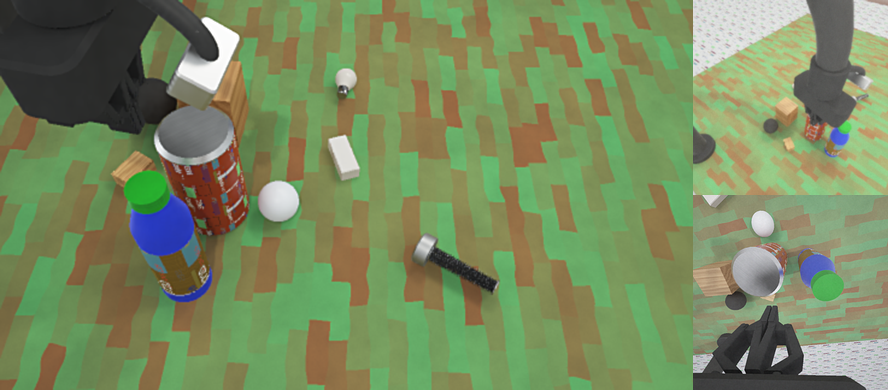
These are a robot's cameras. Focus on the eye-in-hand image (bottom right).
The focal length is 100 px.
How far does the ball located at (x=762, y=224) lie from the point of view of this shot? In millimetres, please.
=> 163 millimetres
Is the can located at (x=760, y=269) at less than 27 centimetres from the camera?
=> yep
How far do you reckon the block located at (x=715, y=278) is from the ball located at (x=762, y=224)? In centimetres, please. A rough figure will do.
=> 13 centimetres
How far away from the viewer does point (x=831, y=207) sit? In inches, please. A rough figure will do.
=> 7 inches
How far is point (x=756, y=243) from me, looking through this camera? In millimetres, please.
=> 213 millimetres
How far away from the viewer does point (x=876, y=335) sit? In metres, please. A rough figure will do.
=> 0.35 metres
